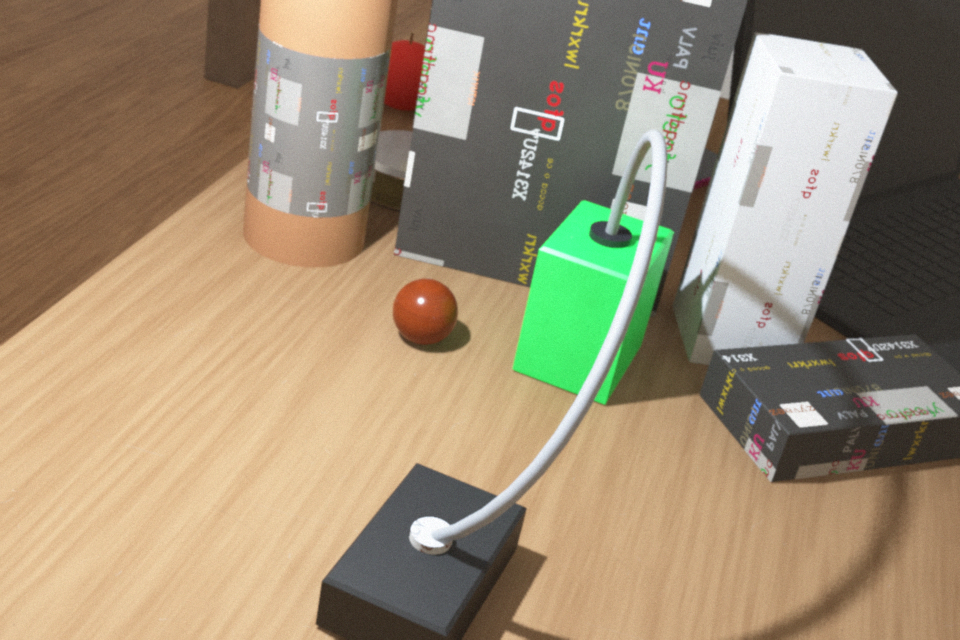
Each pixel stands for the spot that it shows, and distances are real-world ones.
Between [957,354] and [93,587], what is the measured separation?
622 millimetres

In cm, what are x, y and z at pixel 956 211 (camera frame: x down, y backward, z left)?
(-9.8, -111.6, -43.2)

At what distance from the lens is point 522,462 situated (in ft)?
2.35

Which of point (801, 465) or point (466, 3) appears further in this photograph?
point (466, 3)

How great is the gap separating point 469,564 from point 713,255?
1.054ft

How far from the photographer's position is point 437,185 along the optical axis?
0.86 meters

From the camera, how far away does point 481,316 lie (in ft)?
2.78

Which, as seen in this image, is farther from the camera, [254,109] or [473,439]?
[254,109]

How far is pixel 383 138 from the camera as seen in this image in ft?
3.22

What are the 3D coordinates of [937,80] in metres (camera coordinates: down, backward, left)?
(-0.217, -1.113, -0.414)

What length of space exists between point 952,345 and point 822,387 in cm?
18.6

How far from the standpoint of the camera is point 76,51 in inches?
122.55

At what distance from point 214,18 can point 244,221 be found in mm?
2288

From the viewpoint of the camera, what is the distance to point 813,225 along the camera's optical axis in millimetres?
787

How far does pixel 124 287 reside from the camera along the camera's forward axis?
80.1 cm

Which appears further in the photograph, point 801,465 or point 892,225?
point 892,225

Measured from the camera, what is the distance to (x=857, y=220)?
1064mm
